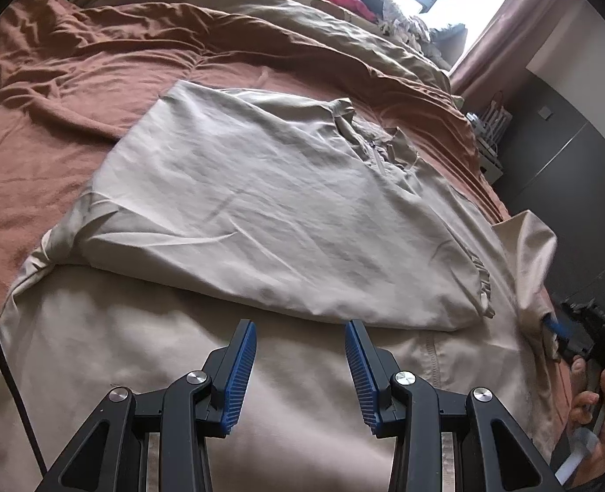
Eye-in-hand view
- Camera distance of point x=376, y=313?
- Approx. 8.2 inches.
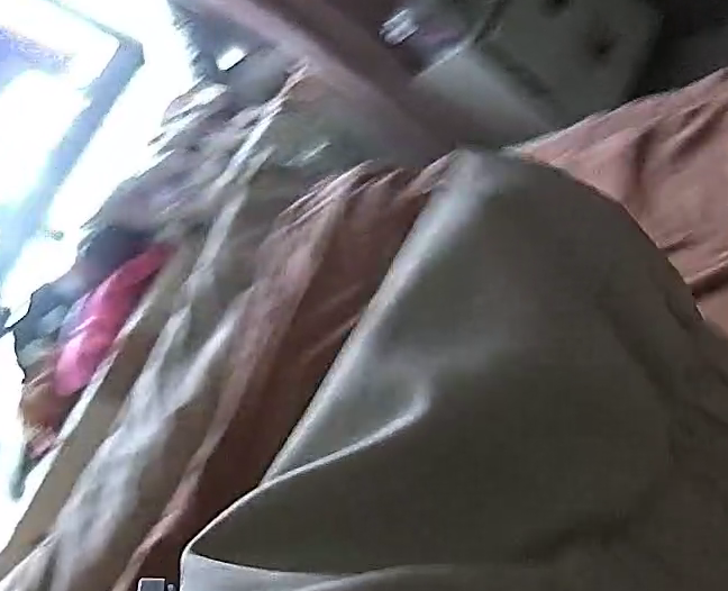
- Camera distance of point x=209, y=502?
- Approx. 23.8 inches.
